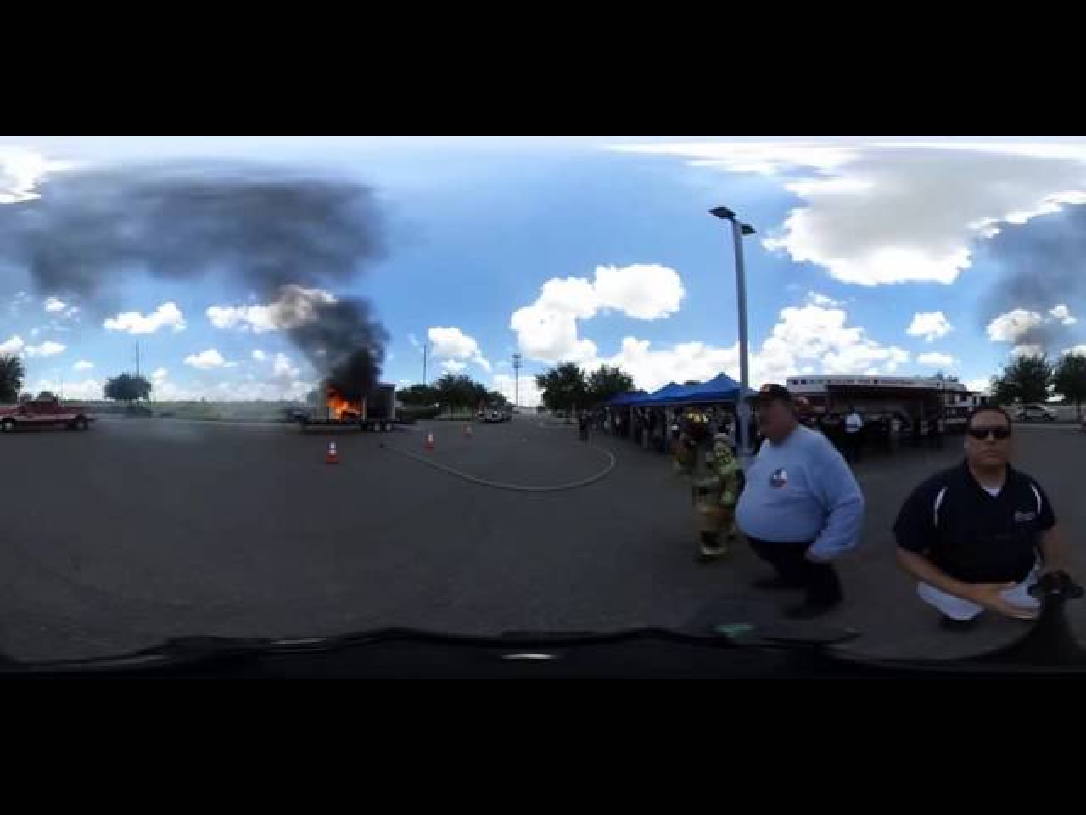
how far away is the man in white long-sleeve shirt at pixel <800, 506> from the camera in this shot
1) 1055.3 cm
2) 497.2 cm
2
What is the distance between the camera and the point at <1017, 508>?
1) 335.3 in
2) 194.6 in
2
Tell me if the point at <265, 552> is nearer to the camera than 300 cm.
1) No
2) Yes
1
